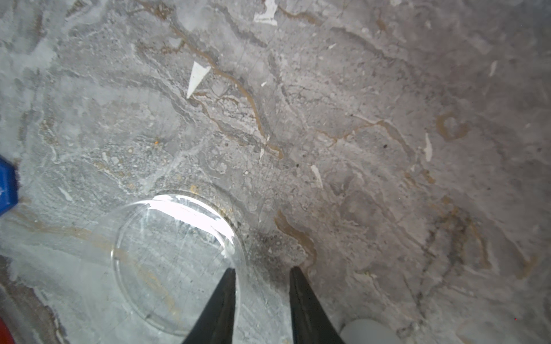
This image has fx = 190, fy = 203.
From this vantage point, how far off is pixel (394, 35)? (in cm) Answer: 9.2 cm.
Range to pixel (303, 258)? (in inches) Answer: 4.3 in.
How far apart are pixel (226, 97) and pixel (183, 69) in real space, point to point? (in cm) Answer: 2.9 cm.
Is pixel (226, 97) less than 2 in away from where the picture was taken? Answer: No.
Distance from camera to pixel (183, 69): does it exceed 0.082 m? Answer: Yes.
